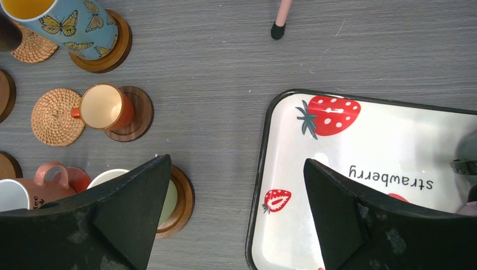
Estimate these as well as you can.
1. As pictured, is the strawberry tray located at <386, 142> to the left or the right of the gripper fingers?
right
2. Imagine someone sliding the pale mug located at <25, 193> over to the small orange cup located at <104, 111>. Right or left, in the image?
right
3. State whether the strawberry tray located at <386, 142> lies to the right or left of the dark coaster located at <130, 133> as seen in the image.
right
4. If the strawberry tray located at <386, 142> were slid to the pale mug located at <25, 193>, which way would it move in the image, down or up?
down
